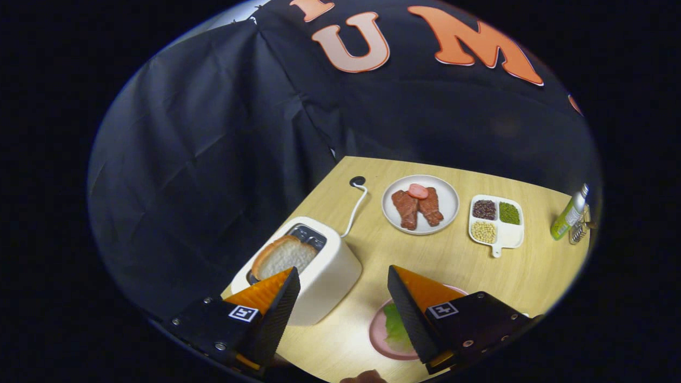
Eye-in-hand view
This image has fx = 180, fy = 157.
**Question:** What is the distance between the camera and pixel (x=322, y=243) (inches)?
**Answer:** Around 9.7 inches.

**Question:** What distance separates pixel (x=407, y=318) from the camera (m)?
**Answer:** Looks like 0.073 meters.

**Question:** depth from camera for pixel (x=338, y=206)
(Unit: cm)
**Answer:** The camera is 54.5 centimeters from pixel (x=338, y=206).

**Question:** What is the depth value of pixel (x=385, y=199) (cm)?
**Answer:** Roughly 47.5 centimeters from the viewpoint.

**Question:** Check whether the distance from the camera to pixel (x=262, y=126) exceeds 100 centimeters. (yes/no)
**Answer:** no

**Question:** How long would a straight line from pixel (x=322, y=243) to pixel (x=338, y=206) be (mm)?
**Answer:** roughly 303 millimeters

